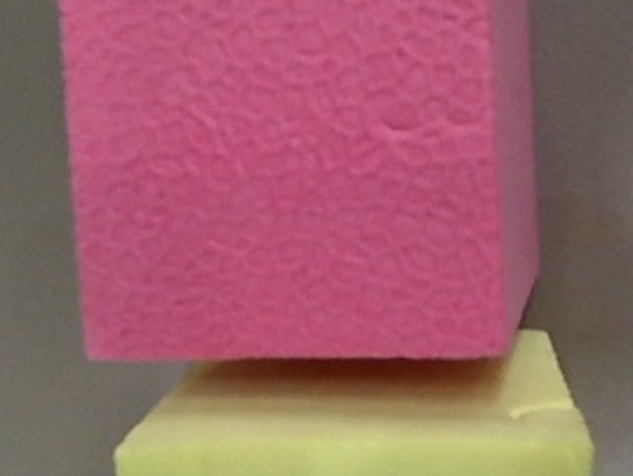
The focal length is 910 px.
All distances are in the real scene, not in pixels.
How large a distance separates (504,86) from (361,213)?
1.08 inches

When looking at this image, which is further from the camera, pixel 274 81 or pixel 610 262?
pixel 610 262

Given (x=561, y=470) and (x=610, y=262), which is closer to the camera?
(x=561, y=470)

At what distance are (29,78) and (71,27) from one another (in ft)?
0.28

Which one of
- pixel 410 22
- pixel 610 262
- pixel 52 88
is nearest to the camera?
pixel 410 22

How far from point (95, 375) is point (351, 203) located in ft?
0.37

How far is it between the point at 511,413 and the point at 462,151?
3.5 cm

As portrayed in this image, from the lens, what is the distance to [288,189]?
12.0cm

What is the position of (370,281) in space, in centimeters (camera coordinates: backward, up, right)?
(-11.8, -0.5, 0.7)

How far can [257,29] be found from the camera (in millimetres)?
119

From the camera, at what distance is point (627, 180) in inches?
6.29

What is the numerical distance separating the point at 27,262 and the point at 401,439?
0.12 meters

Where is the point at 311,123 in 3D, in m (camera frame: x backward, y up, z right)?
(-0.118, 0.015, 0.000)

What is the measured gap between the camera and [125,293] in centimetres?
12.9

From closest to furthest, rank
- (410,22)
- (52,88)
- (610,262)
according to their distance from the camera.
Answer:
(410,22)
(610,262)
(52,88)

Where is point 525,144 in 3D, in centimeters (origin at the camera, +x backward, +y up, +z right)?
(-15.1, 1.6, 3.5)

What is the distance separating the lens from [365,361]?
137 mm

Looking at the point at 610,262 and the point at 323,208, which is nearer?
the point at 323,208

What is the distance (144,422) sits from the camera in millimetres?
126

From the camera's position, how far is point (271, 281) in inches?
4.79

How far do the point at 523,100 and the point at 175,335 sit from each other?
68 millimetres

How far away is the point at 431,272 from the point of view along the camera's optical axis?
11.5 centimetres

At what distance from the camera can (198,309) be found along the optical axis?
126 millimetres
